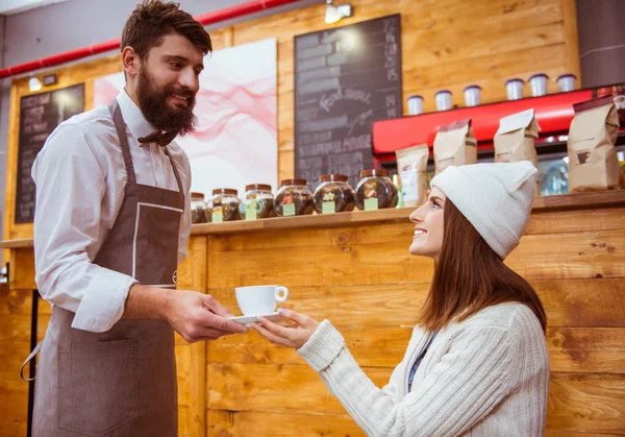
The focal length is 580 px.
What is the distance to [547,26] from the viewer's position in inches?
153

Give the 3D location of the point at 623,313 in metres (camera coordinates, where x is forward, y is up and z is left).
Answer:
(1.74, -0.28, -0.93)

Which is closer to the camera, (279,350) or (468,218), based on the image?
(468,218)

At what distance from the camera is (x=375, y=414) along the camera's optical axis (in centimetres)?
123

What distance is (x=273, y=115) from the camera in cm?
468

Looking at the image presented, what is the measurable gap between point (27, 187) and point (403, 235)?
4802 mm

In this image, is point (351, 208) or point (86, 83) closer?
point (351, 208)

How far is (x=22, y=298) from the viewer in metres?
2.60

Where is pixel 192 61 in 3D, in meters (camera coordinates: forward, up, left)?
(1.61, 0.43, 0.33)

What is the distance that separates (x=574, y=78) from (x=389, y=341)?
6.67 ft

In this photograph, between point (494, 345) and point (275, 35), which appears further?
point (275, 35)

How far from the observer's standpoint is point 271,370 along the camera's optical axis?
2.17 m

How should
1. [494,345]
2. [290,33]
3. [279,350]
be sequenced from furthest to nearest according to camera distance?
[290,33], [279,350], [494,345]

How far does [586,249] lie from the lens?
1.81m

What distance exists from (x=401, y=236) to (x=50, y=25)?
520 centimetres

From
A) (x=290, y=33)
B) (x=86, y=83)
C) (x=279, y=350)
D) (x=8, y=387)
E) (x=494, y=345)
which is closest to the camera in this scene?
(x=494, y=345)

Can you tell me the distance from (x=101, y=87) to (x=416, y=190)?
166 inches

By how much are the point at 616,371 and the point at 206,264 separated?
58.7 inches

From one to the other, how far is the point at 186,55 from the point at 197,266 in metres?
1.00

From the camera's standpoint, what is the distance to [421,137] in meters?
3.38

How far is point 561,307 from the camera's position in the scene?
1812 millimetres

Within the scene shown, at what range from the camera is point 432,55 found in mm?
4219

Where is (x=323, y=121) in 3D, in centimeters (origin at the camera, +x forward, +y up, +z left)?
(448, 75, -8)
